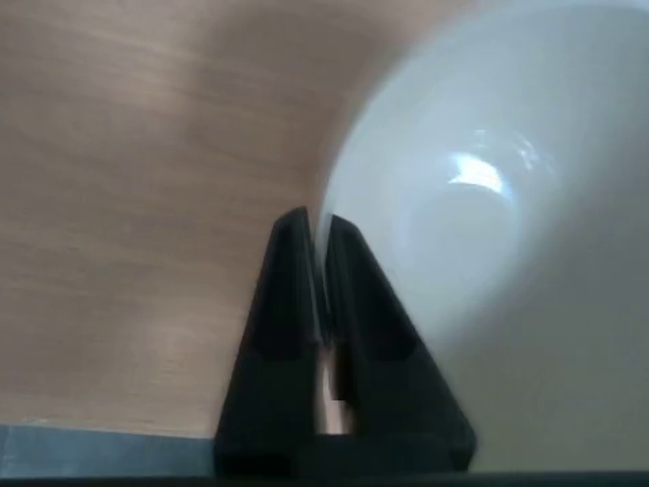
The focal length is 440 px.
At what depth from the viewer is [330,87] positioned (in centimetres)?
16.7

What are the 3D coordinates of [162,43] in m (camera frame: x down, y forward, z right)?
(-0.070, 0.150, -0.057)

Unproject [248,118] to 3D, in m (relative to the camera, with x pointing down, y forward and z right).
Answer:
(-0.044, 0.153, -0.027)

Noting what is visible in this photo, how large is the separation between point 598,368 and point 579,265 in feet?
0.108

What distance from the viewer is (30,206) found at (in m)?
0.122

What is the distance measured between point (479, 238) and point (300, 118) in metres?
0.076

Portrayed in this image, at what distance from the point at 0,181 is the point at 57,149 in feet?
0.062

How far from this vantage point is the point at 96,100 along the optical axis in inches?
5.39

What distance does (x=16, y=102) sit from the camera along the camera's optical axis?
0.421 feet

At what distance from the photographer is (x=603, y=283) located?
150 millimetres

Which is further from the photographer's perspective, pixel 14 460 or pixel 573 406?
pixel 14 460

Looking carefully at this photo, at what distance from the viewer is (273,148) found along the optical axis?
153 mm

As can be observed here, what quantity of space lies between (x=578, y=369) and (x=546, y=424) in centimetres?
2.0

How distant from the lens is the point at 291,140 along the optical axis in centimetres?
15.6

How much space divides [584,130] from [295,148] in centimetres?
9.1

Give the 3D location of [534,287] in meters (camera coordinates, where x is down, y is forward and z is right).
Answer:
(0.015, 0.156, 0.071)

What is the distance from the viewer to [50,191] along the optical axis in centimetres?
12.5

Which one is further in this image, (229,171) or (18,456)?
(18,456)

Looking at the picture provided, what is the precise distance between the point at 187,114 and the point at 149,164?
0.022m

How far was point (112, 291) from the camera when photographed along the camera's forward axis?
0.409 ft
